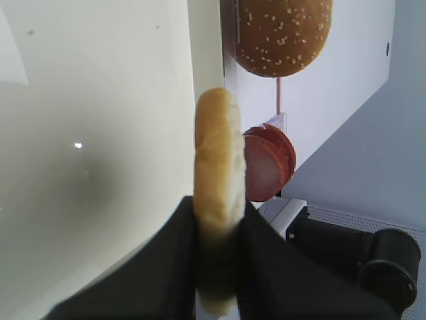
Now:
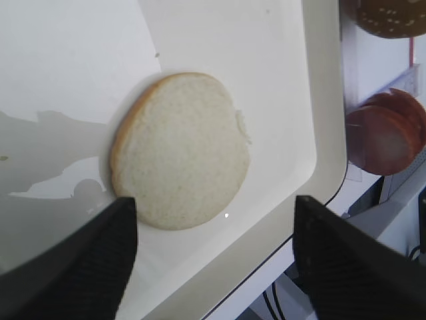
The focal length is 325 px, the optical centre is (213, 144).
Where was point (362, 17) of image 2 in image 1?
[241, 53]
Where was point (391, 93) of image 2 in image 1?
[264, 126]
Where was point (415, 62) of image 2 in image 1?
[281, 110]
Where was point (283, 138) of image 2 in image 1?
[169, 159]
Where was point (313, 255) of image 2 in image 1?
on the gripper
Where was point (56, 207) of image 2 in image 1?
out of view
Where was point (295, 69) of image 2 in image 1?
[182, 92]
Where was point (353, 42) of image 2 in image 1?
[234, 75]
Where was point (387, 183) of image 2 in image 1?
hidden
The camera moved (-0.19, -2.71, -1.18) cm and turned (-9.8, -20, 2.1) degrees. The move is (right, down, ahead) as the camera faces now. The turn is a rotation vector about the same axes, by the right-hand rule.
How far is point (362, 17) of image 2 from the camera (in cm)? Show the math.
In image 1: (241, 53)
Lens distortion: small
Corrected for the turn = (241, 53) rotated by (9.8, 20, -2.1) degrees = (366, -28)
Shift in y = -28 - 17 = -45 px
Pixels from centre = -28 - 144 = -172 px
Depth = (focal length · move down - pixels from centre · move ahead) / shift = (325 · (-2.71) - (-172) · (-1.18)) / (-45) = (-880.75 - 202.96) / (-45) = -1083.71 / (-45) = 24.1 cm
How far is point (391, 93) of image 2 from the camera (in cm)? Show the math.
In image 1: (264, 126)
Lens distortion: small
Corrected for the turn = (264, 126) rotated by (9.8, 20, -2.1) degrees = (394, 58)
Shift in y = 58 - 93 = -35 px
Pixels from centre = 58 - 144 = -86 px
Depth = (focal length · move down - pixels from centre · move ahead) / shift = (325 · (-2.71) - (-86) · (-1.18)) / (-35) = (-880.75 - 101.48) / (-35) = -982.23 / (-35) = 28.1 cm
